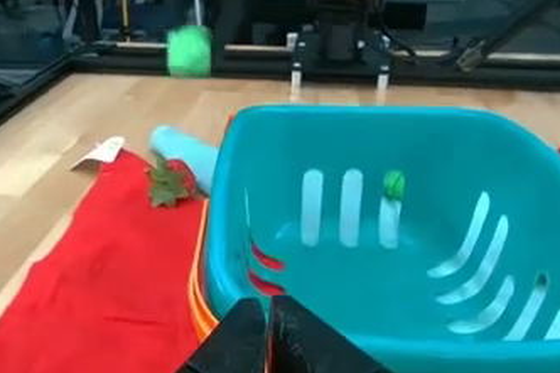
1. Imagine someone sliding the small teal plastic basket seen at (x=474, y=277) over to the red cloth seen at (x=88, y=340). Right or left, in the image?
left
2. In the image, to move the small teal plastic basket seen at (x=474, y=277) to the red cloth seen at (x=88, y=340), is the direction down or up?
down
